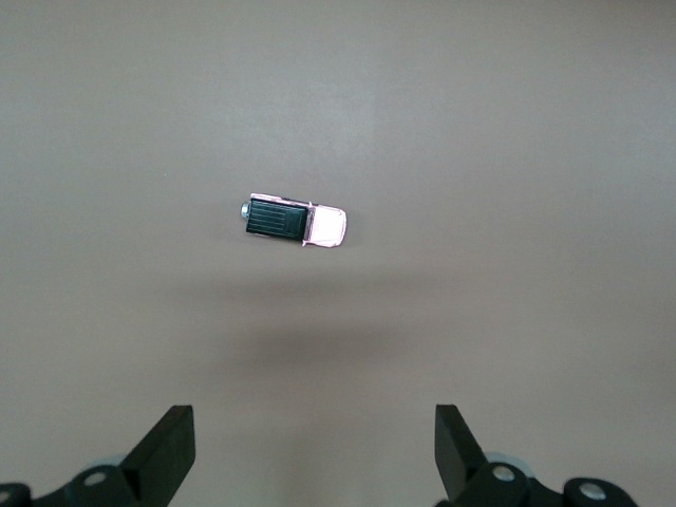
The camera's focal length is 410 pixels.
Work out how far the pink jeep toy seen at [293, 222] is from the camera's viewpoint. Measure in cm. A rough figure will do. 49 cm.
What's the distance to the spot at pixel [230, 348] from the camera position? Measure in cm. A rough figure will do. 57 cm.
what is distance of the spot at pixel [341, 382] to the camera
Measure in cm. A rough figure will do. 59 cm.
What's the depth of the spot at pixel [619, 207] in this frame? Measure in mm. 563 mm.
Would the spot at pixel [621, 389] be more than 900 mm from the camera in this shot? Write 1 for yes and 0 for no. 0
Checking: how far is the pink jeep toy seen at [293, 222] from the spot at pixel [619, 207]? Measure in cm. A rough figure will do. 45 cm.
